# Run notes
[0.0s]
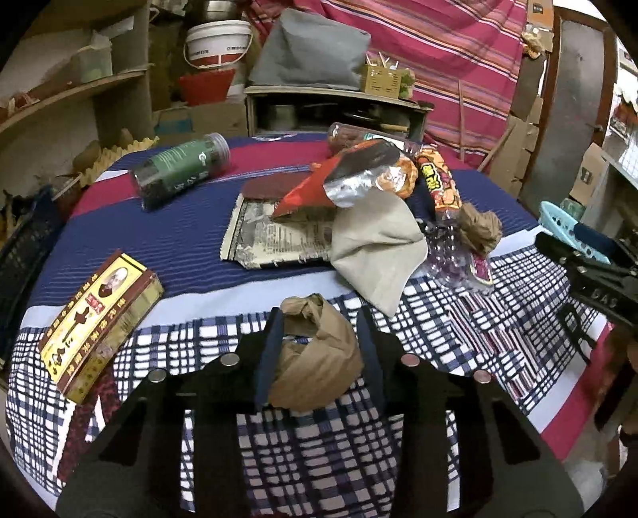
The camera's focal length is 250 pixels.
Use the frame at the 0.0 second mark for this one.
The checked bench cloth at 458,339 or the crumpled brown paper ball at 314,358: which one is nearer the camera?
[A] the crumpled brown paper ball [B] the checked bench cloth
A
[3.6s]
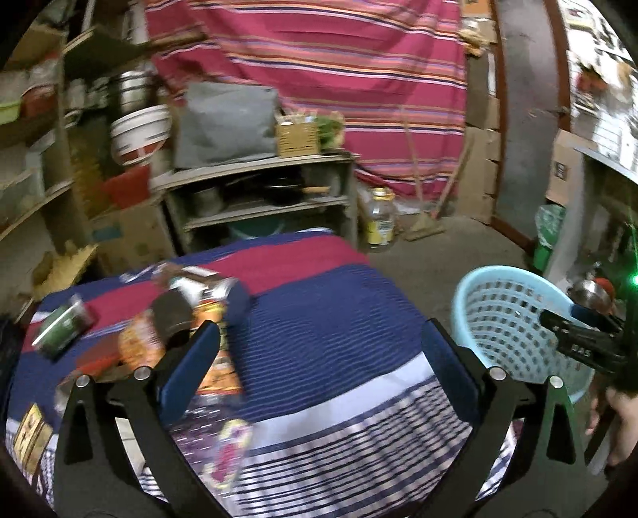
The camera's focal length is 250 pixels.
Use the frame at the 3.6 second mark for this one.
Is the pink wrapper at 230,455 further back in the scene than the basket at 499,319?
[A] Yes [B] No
B
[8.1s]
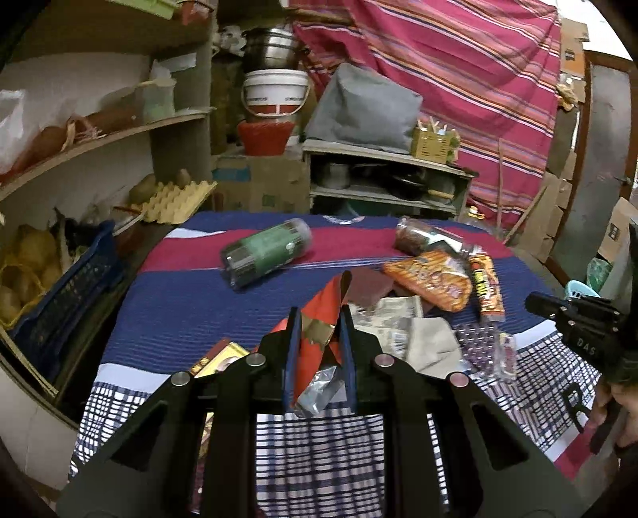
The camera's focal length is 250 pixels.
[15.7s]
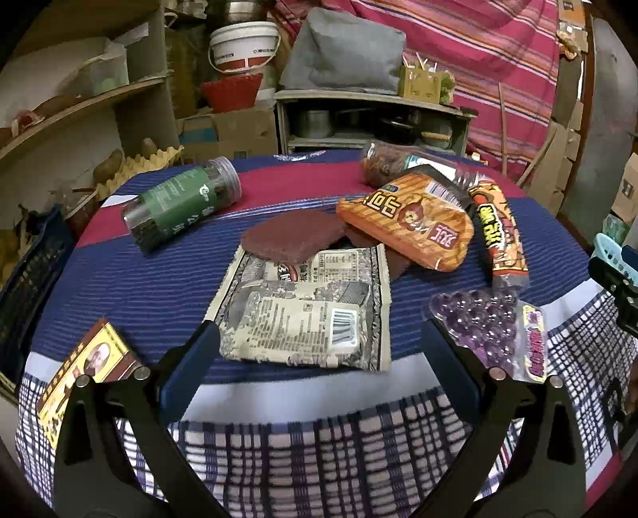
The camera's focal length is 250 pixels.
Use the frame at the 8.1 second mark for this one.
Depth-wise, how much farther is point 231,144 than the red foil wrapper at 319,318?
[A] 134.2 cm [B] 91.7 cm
B
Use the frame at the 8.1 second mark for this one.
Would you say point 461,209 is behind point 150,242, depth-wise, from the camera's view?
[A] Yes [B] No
A
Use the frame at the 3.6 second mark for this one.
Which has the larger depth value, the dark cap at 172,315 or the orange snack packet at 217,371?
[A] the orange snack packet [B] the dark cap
B
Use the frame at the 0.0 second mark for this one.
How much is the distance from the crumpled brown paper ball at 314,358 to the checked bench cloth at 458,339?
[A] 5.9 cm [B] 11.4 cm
B
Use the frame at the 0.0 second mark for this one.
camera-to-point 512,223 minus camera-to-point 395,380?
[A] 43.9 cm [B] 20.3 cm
B
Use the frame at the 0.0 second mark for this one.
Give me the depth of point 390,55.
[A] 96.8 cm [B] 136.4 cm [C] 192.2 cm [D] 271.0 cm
A
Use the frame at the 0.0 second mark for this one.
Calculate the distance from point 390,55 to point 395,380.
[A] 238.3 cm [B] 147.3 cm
B
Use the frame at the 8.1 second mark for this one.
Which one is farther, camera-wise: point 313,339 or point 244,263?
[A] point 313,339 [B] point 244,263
B
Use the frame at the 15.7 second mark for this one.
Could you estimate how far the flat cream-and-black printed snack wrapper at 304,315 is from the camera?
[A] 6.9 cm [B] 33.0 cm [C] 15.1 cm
C
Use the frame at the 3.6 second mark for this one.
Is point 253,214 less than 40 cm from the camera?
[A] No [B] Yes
A
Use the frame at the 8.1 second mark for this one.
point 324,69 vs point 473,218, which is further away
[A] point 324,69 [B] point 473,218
B
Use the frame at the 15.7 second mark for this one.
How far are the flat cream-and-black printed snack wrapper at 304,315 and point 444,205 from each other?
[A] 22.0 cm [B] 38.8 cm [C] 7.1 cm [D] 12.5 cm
D
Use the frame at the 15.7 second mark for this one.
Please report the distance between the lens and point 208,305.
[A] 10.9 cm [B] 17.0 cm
B
